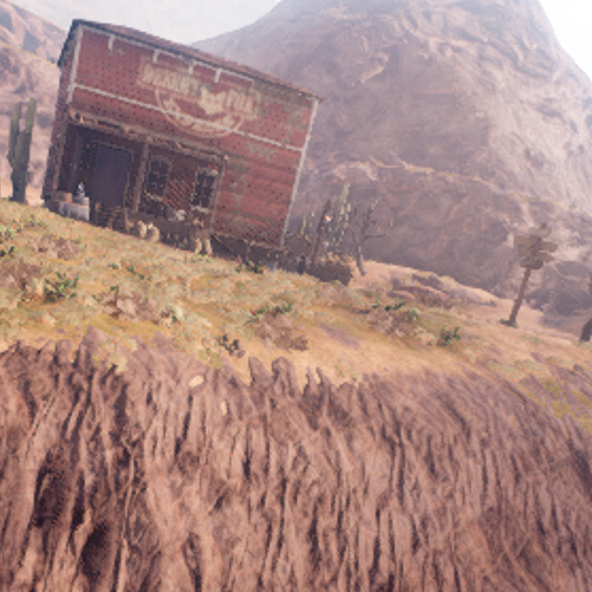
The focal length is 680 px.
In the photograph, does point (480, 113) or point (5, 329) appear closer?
point (5, 329)

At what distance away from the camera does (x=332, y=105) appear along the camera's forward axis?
201 feet

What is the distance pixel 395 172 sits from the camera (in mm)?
49509

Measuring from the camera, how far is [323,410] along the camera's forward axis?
574 inches

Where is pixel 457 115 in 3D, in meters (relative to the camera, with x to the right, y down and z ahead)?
(11.71, -13.06, 59.11)

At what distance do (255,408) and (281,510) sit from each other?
2.23 metres

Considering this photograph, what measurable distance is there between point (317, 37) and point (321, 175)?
21069 mm

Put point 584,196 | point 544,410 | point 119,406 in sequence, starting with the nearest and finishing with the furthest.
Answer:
point 119,406, point 544,410, point 584,196

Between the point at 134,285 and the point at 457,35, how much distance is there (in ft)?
199

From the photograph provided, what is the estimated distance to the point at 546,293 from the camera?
141 ft

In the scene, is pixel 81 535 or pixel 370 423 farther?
pixel 370 423

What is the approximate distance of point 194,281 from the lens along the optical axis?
19605 millimetres

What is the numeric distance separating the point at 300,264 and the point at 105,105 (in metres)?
10.8

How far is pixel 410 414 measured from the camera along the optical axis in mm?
15599

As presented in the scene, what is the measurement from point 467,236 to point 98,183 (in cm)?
2210

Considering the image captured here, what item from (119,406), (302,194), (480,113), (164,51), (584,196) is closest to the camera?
(119,406)

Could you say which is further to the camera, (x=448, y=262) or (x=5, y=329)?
(x=448, y=262)

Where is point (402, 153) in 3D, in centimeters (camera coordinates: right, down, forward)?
(746, -1011, 5696)

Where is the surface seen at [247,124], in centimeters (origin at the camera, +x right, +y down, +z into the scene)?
(-227, -681, 3016)

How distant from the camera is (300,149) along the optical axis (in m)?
31.2

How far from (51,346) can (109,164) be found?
24.0m

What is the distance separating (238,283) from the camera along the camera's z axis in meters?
20.4

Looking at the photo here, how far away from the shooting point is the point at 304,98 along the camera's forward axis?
3101cm
